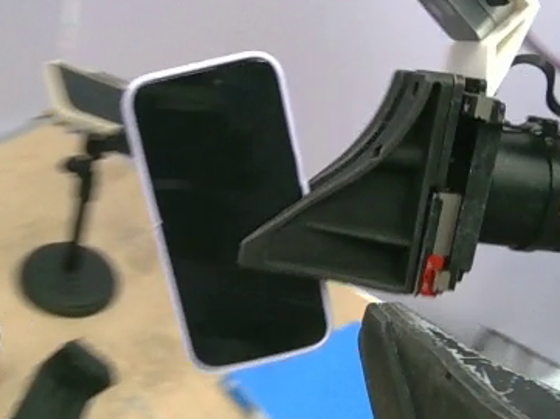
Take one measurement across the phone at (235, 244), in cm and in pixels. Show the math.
True size ≈ 14.7 cm
Endpoints: (195, 65), (262, 360)
Size in pixels = √((262 - 195)² + (360 - 65)²) = 303 px
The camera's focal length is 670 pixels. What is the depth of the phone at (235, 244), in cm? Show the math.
Distance from the camera = focal length × true size / size in pixels = 670 × 14.7 / 303 = 32.5 cm
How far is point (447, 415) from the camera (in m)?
0.105
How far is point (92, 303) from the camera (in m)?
0.714
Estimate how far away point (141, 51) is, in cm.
97.3
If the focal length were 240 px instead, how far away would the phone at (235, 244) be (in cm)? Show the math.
Distance from the camera = focal length × true size / size in pixels = 240 × 14.7 / 303 = 11.6 cm
